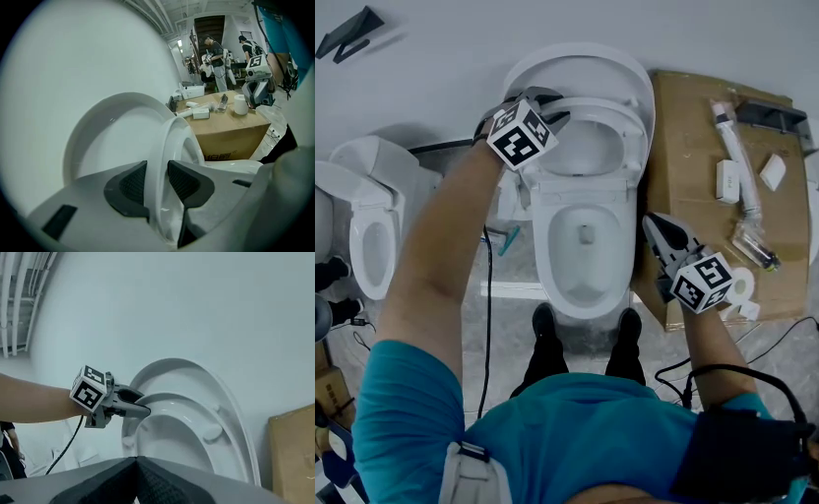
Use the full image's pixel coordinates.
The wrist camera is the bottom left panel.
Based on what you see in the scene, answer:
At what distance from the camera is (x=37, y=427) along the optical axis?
5.923ft

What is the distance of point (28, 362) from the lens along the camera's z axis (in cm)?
202.9

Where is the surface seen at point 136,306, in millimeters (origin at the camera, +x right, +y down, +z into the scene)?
(-97, -362, 661)

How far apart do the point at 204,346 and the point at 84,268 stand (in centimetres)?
102.2

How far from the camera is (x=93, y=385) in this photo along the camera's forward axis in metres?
0.266

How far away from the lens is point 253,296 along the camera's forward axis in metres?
0.407

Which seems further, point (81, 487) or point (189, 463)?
point (189, 463)

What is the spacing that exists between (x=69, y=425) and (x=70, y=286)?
5.106 ft

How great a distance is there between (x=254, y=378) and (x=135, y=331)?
56.0 cm

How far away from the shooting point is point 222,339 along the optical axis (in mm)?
494

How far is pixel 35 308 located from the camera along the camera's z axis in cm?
135.9

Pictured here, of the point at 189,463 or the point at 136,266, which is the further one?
the point at 136,266

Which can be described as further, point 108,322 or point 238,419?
point 108,322

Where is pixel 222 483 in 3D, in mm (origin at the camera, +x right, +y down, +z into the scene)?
(39, 59, 66)

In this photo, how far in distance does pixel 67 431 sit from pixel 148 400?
1.841m

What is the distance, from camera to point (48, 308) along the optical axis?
123.5 centimetres

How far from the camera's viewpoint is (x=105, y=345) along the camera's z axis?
0.830m

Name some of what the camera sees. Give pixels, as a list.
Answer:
- seat (187,422)
